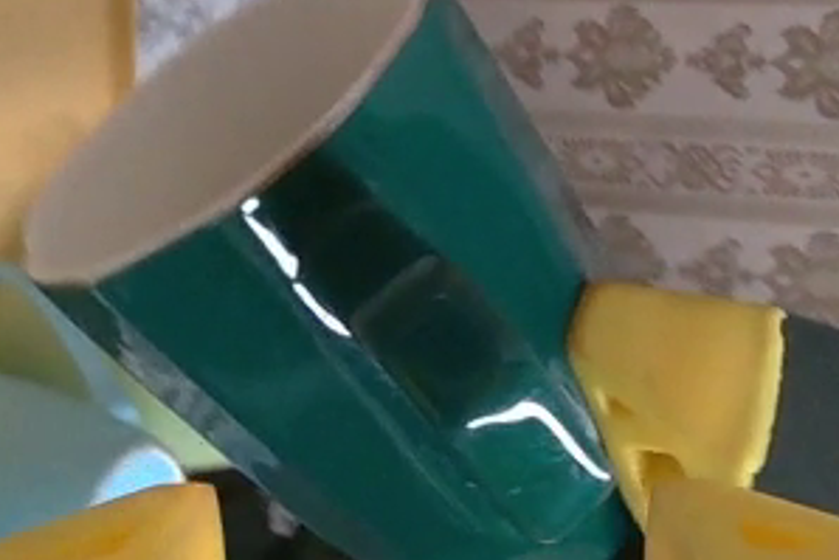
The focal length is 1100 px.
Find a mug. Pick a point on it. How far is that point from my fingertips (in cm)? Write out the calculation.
Where the fingertips would meet: pixel (436, 529), depth ≈ 9.4 cm
Mug: pixel (322, 232), depth ≈ 15.7 cm
Ahead = object depth − fingertip depth = 15.7 − 9.4 = 6.3 cm
Right of the fingertips ≈ -1.5 cm
Down from the fingertips ≈ -2.0 cm
Total distance = √(ahead² + right² + down²) = √(6.3² + (-1.5)² + (-2.0)²) = 6.8 cm
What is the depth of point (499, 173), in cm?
17.6
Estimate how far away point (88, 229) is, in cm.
18.9
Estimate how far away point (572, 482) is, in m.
0.187
